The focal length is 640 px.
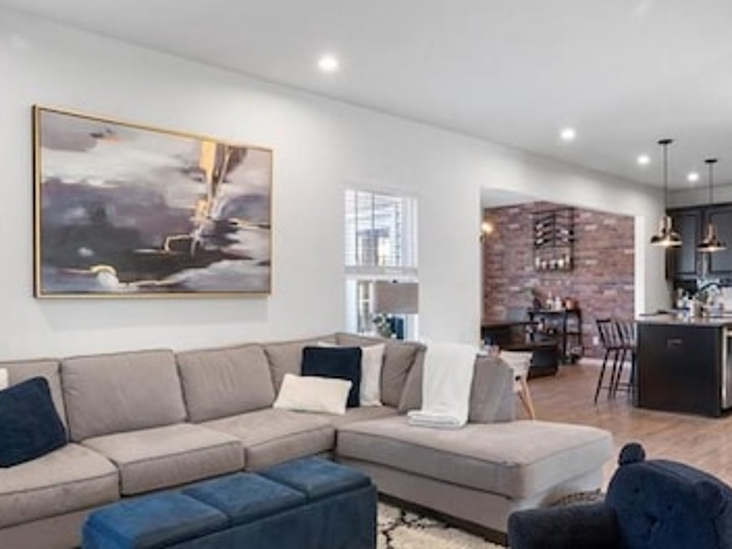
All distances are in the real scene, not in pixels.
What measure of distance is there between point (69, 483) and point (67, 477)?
0.03 metres

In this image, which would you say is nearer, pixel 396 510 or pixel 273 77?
pixel 396 510

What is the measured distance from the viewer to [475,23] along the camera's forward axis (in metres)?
3.75

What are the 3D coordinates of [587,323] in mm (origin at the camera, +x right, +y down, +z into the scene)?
(3547, 793, 10277)

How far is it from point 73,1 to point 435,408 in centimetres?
297

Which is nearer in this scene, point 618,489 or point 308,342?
point 618,489

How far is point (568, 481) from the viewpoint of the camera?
317cm

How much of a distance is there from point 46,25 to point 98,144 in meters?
0.69

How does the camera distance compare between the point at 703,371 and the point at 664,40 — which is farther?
the point at 703,371

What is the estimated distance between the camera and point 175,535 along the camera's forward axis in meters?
2.09

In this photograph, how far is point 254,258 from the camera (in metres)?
4.52

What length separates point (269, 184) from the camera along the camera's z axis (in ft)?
15.1

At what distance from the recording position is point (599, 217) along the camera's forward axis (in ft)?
33.1

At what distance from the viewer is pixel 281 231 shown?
4.76 metres

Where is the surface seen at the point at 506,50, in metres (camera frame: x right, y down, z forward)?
(0.90, -1.44, 4.18)

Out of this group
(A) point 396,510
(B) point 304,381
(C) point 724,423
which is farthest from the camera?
(C) point 724,423

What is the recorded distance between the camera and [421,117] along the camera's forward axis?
5.72 meters

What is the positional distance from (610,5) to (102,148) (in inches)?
117

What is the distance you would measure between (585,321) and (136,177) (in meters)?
8.18

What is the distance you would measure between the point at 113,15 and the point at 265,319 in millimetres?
2180

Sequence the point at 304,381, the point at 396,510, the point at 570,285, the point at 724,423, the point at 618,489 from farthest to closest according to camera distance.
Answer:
the point at 570,285 > the point at 724,423 > the point at 304,381 > the point at 396,510 > the point at 618,489

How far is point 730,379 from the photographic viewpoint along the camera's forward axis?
6.21 metres

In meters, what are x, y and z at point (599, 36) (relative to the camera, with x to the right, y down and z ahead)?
(1.41, -1.44, 3.94)
